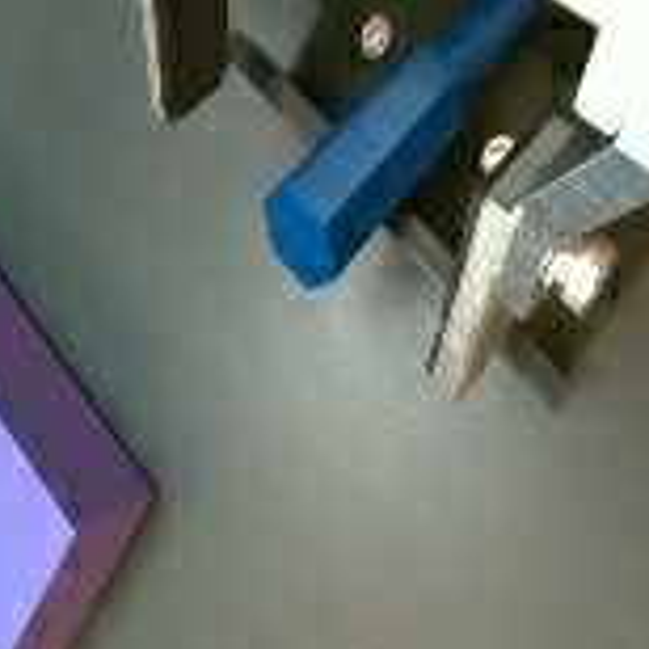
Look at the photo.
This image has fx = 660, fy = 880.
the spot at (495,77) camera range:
0.214 m
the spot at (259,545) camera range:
0.246 m
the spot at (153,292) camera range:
0.258 m
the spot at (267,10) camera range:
0.243 m
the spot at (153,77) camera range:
0.158 m
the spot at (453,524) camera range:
0.226 m
